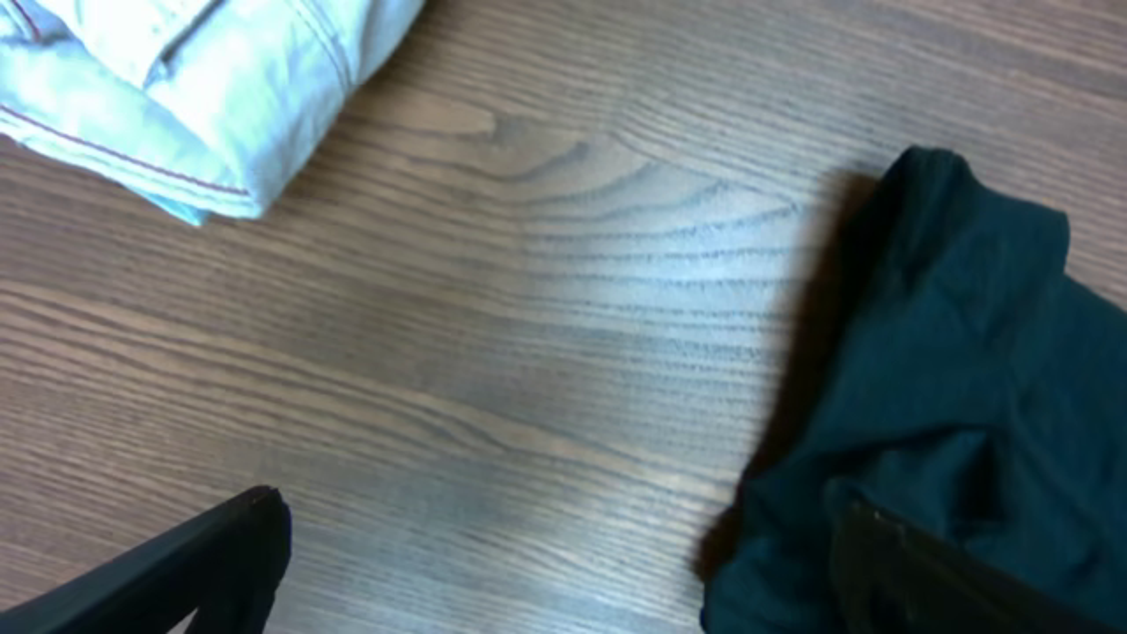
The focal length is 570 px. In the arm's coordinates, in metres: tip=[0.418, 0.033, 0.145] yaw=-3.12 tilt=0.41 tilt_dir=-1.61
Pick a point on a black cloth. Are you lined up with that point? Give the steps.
Black cloth: pixel (964, 432)
Going straight down, the gripper lands at: (552, 381)
Error right in the picture ≈ 0.167 m
Error up in the picture ≈ -0.017 m
Picture right, in the arm's axes = (cos(yaw), sin(yaw)) = (cos(-3.12), sin(-3.12)) = (-1.000, -0.022)
Picture up, in the arm's axes = (-sin(yaw), cos(yaw)) = (0.022, -1.000)
Move = error right × picture right + error up × picture up = 0.167 × (-1.000, -0.022) + (-0.017) × (0.022, -1.000) = (-0.167, 0.013) m
Target = tip + move = (0.418, 0.033) + (-0.167, 0.013) = (0.251, 0.046) m
Distance to move = √((-0.167)² + 0.013²) = 0.168 m
Lined up (within 0.02 m)? 0.168 ≥ 0.02, so no
